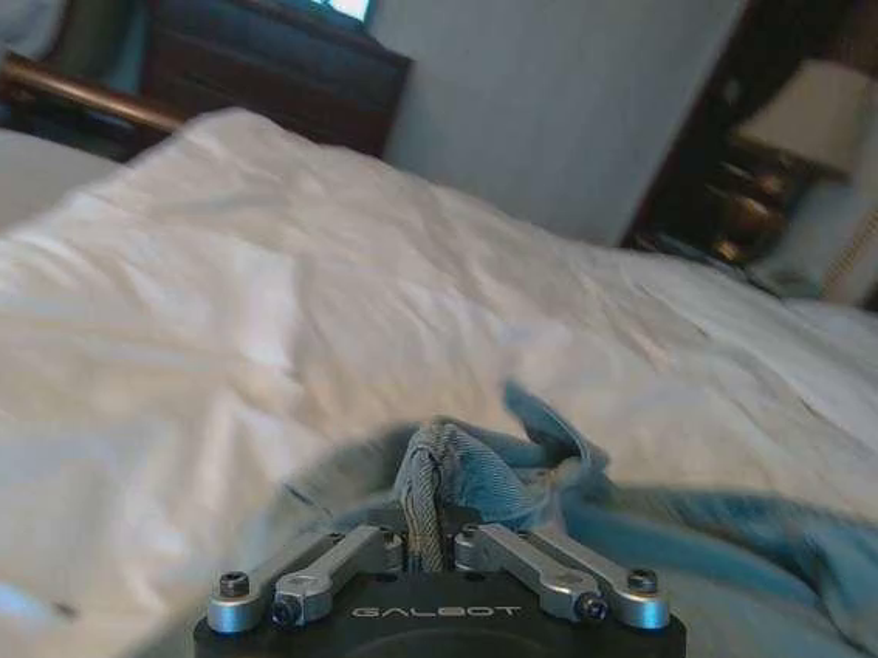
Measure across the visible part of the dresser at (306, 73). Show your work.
Physical span ≈ 109.8 cm
Endpoints: (149, 37), (400, 95)
Span in the image = √((400 - 149)² + (95 - 37)²) = 258 px
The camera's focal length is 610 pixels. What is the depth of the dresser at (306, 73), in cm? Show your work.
Distance from the camera = focal length · physical span / span in the image = 610 · 109.8 / 258 = 259.6 cm
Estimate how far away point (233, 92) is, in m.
2.69
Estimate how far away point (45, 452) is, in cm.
32.2
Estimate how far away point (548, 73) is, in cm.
318.8
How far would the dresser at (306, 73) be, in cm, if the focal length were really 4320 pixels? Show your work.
Distance from the camera = focal length · physical span / span in the image = 4320 · 109.8 / 258 = 1838.5 cm
